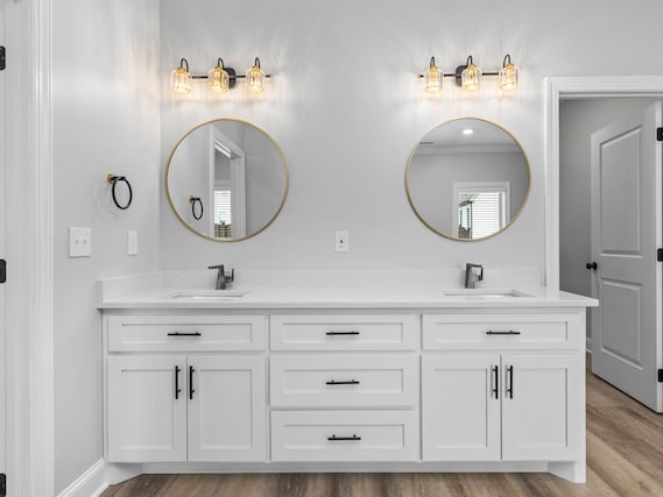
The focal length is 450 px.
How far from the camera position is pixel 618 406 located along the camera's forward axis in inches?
114

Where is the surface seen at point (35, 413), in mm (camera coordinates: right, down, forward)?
(-1061, 594, 1646)

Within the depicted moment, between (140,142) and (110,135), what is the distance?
0.30m

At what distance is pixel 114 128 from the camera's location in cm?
217

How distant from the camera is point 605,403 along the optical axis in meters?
2.97

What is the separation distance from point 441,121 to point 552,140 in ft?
2.09

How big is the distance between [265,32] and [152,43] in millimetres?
637

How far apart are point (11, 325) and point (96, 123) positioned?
2.99 ft

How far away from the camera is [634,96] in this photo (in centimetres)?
257

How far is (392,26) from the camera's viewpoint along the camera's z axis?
8.54 feet

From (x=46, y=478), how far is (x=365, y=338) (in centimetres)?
132

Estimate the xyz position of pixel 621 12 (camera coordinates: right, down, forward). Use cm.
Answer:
(167, -136, 254)

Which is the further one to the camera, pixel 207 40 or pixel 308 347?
pixel 207 40

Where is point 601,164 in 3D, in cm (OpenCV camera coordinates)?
(207, -64, 339)

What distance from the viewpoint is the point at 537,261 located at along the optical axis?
256 cm

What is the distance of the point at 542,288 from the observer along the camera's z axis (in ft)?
8.19

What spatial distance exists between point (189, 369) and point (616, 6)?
303 cm

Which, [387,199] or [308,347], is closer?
[308,347]

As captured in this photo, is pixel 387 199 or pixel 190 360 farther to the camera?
pixel 387 199

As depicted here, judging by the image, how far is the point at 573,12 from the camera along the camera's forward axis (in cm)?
255

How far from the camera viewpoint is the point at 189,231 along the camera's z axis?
2.66 metres
